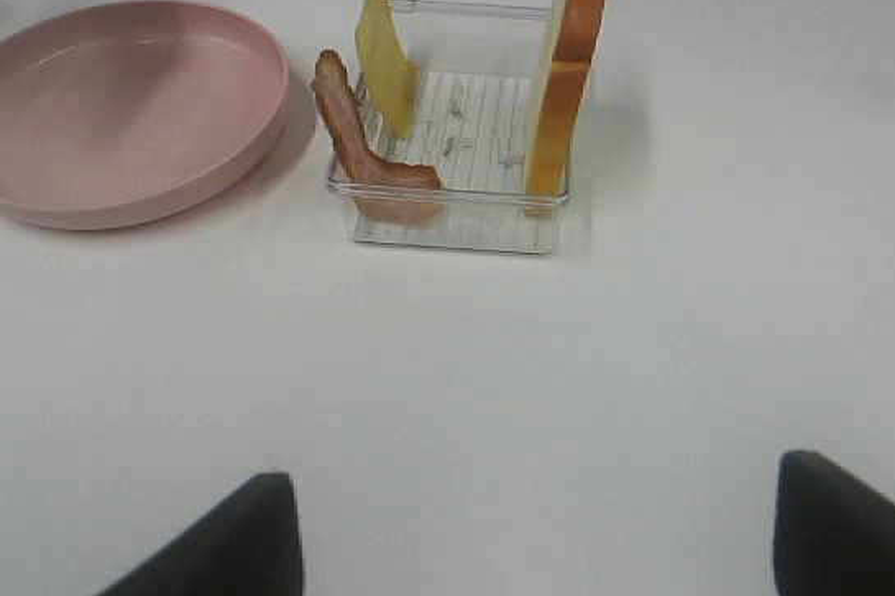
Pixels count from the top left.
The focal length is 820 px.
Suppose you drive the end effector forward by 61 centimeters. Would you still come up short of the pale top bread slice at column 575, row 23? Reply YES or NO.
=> NO.
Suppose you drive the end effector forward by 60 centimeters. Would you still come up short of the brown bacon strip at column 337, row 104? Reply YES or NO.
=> NO.
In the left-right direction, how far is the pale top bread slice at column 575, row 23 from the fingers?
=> Right 1.3 inches.
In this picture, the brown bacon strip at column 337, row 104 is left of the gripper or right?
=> Left.
